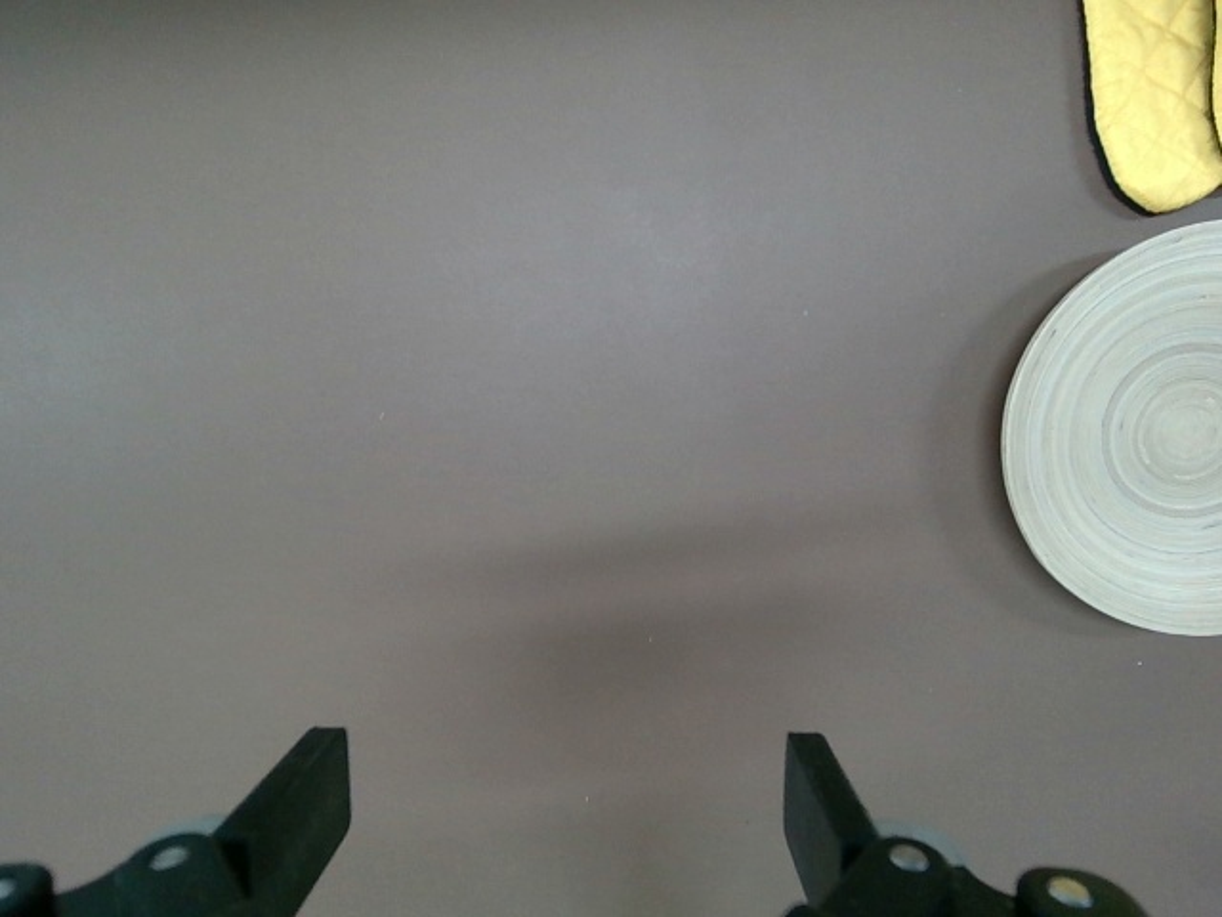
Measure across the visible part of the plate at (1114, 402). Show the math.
Real size ≈ 26.2 cm
Edges: (1112, 260), (1112, 614)
Size in the image = 614 − 260 = 354 px
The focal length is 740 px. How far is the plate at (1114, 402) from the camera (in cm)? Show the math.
Depth = focal length × real size / size in the image = 740 × 26.2 / 354 = 54.8 cm
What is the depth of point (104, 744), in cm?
62.1
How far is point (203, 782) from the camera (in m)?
0.621
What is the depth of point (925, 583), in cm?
57.4
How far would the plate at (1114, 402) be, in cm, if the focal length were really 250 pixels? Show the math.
Depth = focal length × real size / size in the image = 250 × 26.2 / 354 = 18.5 cm
